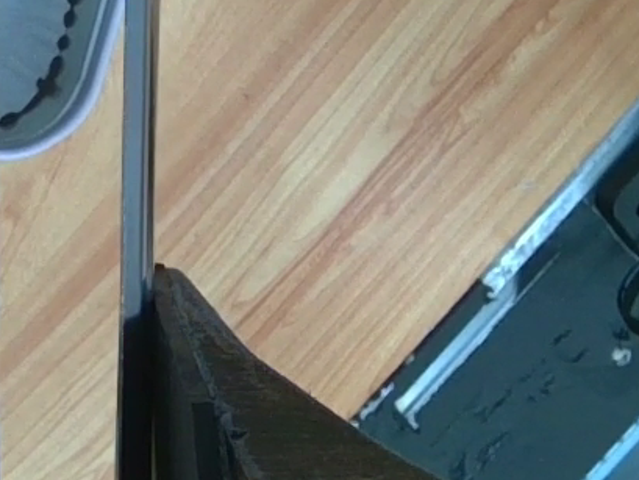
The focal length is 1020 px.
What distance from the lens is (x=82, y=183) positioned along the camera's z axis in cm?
29.1

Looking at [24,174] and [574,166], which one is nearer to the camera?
[24,174]

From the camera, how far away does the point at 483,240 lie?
385 mm

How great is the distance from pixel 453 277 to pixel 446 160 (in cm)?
4.7

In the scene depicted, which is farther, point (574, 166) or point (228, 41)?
point (574, 166)

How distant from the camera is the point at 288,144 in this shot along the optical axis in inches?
12.75

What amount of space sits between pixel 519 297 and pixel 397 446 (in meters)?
0.071

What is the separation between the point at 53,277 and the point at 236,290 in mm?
64

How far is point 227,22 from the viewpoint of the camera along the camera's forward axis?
0.968 feet

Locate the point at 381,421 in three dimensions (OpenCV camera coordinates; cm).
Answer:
(2.0, 6.6, 39.3)

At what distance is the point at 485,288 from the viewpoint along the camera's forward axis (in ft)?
1.292

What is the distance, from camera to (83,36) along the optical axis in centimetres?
23.3

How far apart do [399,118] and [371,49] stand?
28 millimetres

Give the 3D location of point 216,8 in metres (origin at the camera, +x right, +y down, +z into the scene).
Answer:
(-0.030, -0.067, 0.291)

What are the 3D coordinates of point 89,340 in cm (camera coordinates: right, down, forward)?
(-7.2, 3.2, 31.4)

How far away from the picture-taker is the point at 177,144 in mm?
303

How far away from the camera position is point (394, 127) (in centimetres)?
34.3

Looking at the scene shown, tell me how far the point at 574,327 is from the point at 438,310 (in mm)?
63

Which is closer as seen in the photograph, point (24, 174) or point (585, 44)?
point (24, 174)

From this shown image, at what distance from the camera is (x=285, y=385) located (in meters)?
0.103
